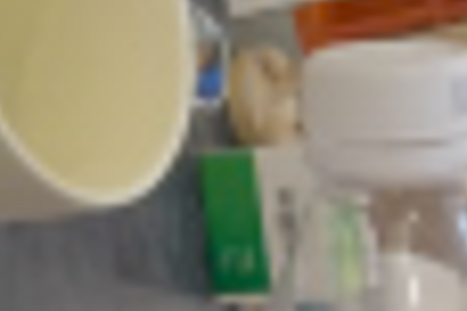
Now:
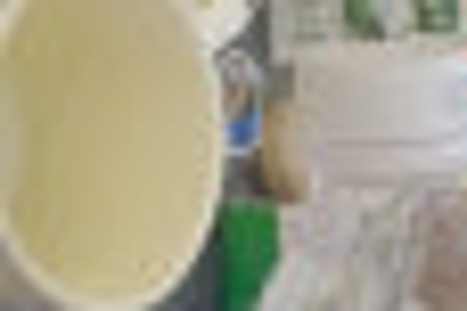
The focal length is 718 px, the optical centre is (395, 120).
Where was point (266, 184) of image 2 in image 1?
[235, 132]
